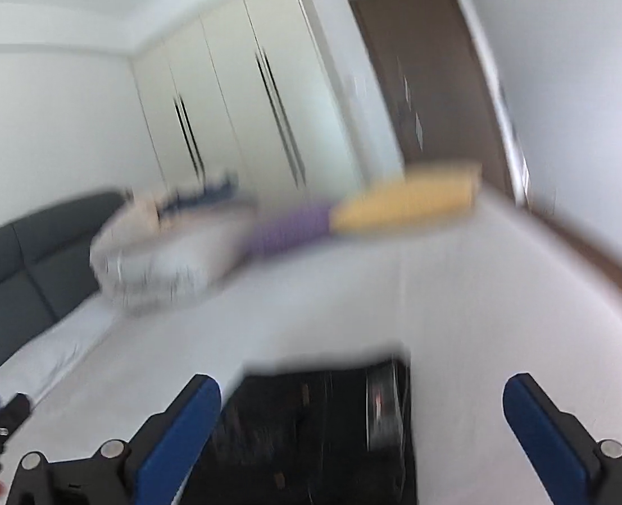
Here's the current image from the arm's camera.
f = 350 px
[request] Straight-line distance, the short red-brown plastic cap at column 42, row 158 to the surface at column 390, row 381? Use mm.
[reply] I can't find the short red-brown plastic cap in this picture.
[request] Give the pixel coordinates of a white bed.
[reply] column 500, row 313
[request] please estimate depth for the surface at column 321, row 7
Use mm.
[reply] approximately 2828 millimeters
